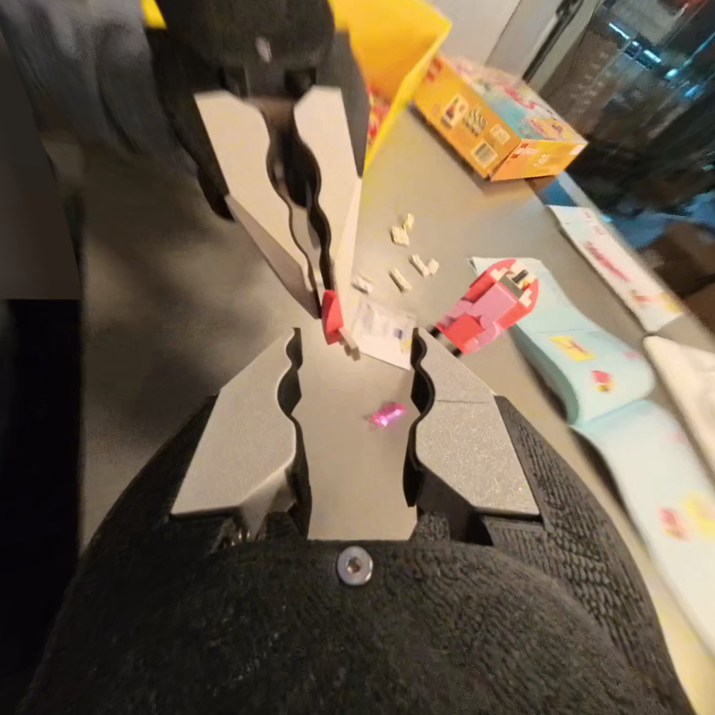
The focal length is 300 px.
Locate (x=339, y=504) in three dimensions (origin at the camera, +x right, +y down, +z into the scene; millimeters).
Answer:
(-10, 83, 170)

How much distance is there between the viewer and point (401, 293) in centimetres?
27.0

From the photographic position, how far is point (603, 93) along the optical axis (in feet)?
9.057

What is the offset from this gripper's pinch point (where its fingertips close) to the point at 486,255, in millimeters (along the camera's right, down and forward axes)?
(151, -105, 196)

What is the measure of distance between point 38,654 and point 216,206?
24.8cm

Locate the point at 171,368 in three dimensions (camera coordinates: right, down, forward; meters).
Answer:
(-0.108, 0.007, 0.174)

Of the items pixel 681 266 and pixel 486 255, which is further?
pixel 681 266

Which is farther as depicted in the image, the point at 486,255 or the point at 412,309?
the point at 486,255

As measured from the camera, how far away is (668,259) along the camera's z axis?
2.232 metres

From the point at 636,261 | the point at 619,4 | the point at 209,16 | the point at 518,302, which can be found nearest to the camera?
the point at 209,16

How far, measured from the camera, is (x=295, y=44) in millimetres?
130

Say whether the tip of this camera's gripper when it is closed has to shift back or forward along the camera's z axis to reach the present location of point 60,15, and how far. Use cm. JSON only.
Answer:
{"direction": "forward", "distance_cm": 3.3}

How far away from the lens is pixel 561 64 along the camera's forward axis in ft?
8.767

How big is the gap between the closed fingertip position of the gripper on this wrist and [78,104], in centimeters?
25.9

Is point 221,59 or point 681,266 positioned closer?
point 221,59

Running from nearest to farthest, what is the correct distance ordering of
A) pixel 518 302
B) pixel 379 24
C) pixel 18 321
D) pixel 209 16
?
1. pixel 209 16
2. pixel 518 302
3. pixel 18 321
4. pixel 379 24

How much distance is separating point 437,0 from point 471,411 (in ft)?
11.585

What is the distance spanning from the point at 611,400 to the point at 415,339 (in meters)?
0.260

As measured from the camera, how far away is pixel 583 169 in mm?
3075

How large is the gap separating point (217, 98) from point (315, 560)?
0.553 ft

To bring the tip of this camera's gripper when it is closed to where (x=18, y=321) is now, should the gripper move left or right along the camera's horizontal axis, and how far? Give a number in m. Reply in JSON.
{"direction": "left", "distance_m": 0.230}

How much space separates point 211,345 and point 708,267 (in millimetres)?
3138

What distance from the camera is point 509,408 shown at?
8.7cm

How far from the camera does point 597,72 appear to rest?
8.416 ft

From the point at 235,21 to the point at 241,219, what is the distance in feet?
0.262

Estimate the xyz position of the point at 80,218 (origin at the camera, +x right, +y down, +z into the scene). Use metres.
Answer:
(-0.184, -0.093, 0.200)

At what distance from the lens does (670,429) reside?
29.1 cm
